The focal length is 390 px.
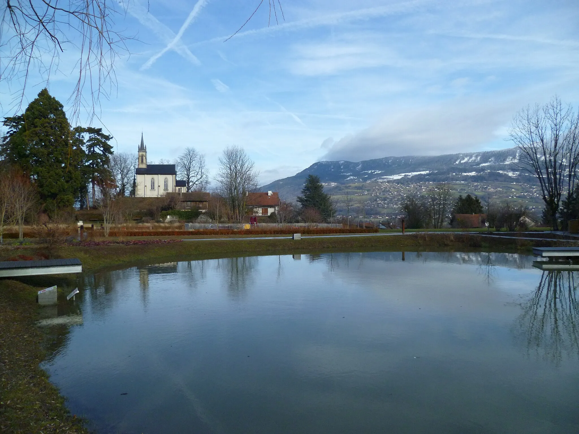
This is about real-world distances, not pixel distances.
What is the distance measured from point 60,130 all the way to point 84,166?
38.7m

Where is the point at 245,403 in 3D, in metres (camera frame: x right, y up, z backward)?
(-0.57, -2.42, -5.13)

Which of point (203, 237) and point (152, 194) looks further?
point (152, 194)

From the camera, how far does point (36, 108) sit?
33.3 ft

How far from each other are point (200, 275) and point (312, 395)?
10.8 meters

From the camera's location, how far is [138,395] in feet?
17.5

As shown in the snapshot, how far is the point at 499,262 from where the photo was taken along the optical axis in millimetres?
19109

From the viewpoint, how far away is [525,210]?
37812mm

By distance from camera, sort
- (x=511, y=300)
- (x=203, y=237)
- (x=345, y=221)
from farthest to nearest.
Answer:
(x=345, y=221) > (x=203, y=237) > (x=511, y=300)

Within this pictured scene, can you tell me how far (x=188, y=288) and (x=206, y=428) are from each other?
8586 mm

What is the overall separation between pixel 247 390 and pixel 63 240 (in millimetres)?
16449

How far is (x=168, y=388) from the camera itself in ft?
18.3

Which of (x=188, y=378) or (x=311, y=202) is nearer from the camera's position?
(x=188, y=378)

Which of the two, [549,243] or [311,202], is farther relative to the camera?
[311,202]

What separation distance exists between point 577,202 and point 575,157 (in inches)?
151

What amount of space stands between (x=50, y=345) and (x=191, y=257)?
575 inches

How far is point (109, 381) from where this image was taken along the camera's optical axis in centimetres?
582

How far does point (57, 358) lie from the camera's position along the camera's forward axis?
6.76 m

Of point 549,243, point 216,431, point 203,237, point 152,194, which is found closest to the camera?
point 216,431

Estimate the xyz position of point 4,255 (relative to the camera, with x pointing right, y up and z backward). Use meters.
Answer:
(-11.15, -1.49, -15.42)

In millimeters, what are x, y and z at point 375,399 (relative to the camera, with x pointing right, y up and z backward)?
(1127, -2393, -5160)

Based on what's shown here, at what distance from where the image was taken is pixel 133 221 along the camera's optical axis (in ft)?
116

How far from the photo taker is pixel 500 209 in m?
41.1
